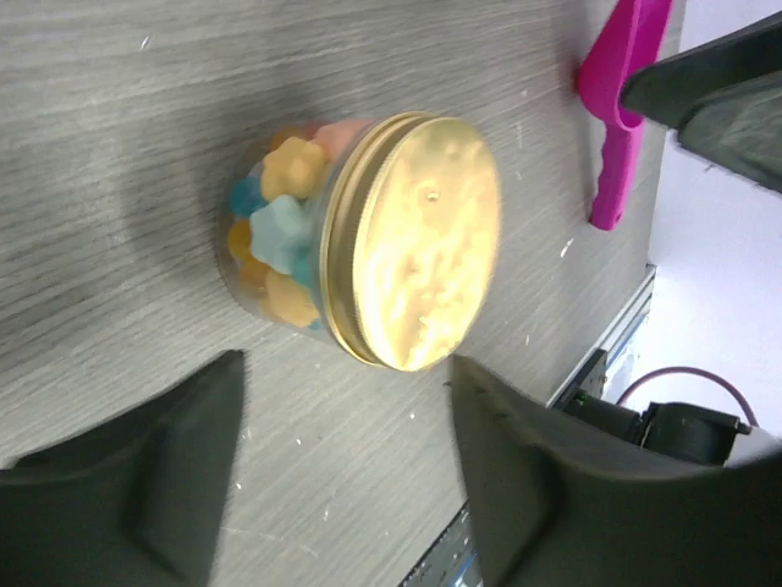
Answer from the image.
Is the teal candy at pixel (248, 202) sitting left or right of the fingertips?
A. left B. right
A.
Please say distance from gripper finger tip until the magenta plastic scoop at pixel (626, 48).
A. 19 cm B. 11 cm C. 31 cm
C.
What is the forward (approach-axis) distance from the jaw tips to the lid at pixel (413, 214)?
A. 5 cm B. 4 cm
B.
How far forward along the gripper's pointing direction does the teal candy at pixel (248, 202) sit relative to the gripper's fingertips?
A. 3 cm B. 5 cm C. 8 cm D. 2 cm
B.
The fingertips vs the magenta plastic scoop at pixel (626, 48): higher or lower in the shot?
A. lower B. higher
A.
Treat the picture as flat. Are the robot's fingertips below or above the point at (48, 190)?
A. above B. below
B.
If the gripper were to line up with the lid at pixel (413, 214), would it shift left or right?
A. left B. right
B.
